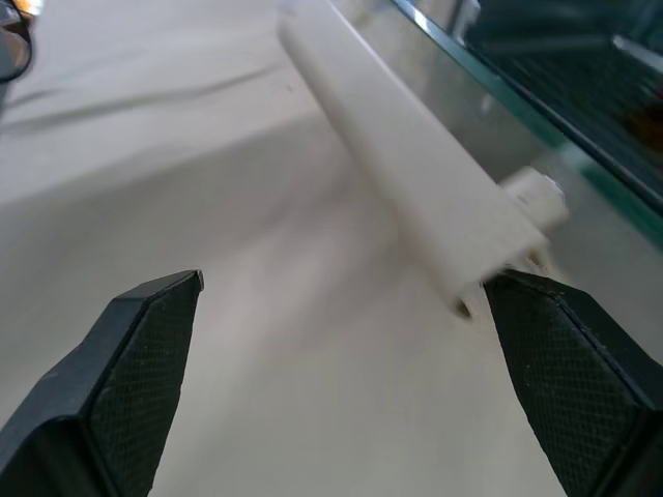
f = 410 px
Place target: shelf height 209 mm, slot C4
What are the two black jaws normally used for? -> Gripping and holding objects
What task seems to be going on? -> The gripper seems to be reaching toward a long white piece, perhaps to grasp it.
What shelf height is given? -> 209 mm
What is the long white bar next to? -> The long white bar is next to a clear, glass-like panel with a green edge.
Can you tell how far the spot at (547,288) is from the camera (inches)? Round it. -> 3 in
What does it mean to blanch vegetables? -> Boil briefly, then chill in ice water
